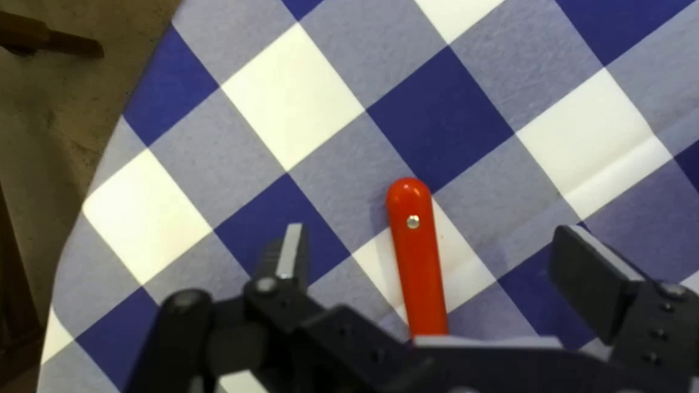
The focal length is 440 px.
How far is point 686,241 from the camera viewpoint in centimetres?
17.3

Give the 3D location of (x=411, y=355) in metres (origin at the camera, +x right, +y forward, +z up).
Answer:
(0.012, 0.085, -0.030)

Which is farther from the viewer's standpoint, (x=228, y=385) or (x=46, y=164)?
(x=46, y=164)

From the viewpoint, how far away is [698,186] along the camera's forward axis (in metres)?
0.170

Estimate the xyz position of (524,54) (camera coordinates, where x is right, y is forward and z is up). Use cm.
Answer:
(6.6, 16.9, 5.4)

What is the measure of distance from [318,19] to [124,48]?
34.46 inches

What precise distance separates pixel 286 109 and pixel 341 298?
8.1 cm

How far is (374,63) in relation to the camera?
172mm

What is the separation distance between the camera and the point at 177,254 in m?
0.188

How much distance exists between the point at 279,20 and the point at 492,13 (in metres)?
0.081

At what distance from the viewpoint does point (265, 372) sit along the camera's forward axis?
4.54 inches

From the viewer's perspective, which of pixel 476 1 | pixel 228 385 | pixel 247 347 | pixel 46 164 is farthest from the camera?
pixel 46 164

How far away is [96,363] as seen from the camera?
0.645 ft

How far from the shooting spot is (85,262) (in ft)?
0.626

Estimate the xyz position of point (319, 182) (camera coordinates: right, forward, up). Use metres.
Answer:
(-0.012, 0.180, 0.006)

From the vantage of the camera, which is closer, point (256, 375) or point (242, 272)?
point (256, 375)

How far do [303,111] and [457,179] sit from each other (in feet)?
0.219

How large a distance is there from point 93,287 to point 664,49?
0.811ft

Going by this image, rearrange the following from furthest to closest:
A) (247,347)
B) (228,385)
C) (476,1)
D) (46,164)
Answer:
(46,164)
(228,385)
(476,1)
(247,347)

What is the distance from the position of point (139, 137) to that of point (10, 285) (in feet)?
1.901

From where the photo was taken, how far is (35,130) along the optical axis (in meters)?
0.931

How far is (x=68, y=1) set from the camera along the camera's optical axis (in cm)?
87.9
